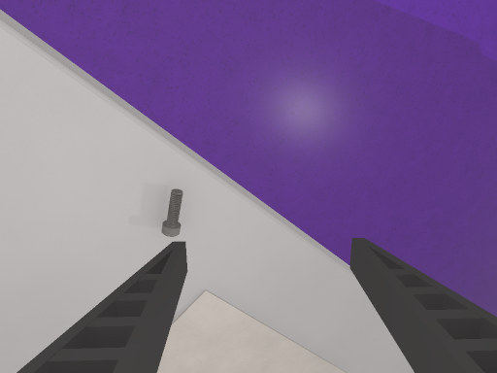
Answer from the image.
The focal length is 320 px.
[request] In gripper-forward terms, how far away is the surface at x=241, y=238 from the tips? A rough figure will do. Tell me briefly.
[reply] About 0.06 meters, forward only.
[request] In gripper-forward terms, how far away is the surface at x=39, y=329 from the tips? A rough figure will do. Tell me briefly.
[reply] About 0.03 meters, forward only.
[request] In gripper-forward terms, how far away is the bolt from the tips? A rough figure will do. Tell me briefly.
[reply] About 0.04 meters, forward only.
